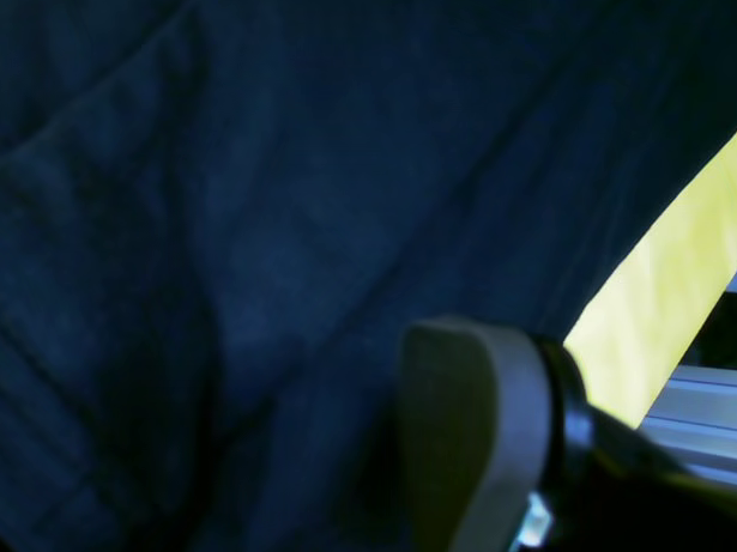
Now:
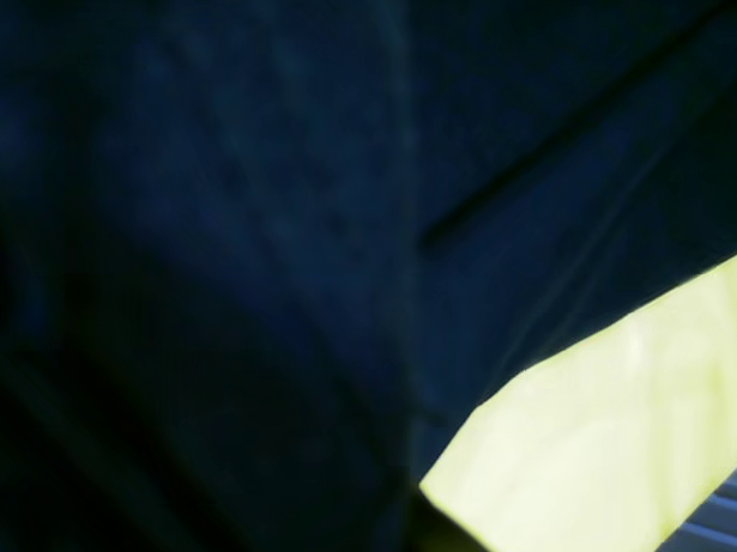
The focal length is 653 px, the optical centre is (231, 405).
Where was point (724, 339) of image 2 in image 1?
[616, 302]
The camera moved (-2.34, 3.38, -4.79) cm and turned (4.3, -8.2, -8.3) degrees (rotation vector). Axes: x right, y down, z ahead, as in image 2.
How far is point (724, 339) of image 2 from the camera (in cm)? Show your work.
Match in image 1: (616, 302)
Lens distortion: small
With the camera's turn undone = (616, 302) rotated by (-4.3, 8.2, 8.3) degrees = (760, 413)
Shift in y = 413 - 339 = 74 px
Pixels from centre = 413 - 405 = 8 px
Depth = (focal length * move down - pixels from centre * move ahead) / shift = (653 * 3.38 - 8 * (-4.79)) / 74 = (2207.14 - (-38.32)) / 74 = 2245.46 / 74 = 30.3 cm
